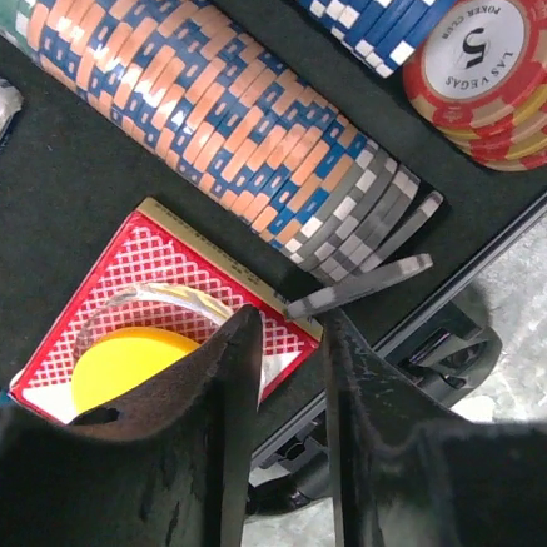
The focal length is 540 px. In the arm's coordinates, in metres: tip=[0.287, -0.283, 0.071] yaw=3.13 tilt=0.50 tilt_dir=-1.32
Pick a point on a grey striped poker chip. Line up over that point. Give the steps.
Grey striped poker chip: pixel (359, 287)
Spot straight below the gripper: (293, 313)
Gap right in the picture ≈ 0.018 m
Gap up in the picture ≈ 0.012 m
Picture right, in the arm's axes = (cos(yaw), sin(yaw)) = (cos(3.13), sin(3.13)) = (-1.000, 0.012)
Picture up, in the arm's axes = (-sin(yaw), cos(yaw)) = (-0.012, -1.000)
Move = gap right * picture right + gap up * picture up = 0.018 * (-1.000, 0.012) + 0.012 * (-0.012, -1.000) = (-0.018, -0.012) m
New position = tip + move = (0.287, -0.283) + (-0.018, -0.012) = (0.269, -0.295) m
Distance to move = sqrt((-0.018)^2 + (-0.012)^2) = 0.022 m
Lined up to begin with (within 0.02 m)? 0.022 >= 0.02, so no
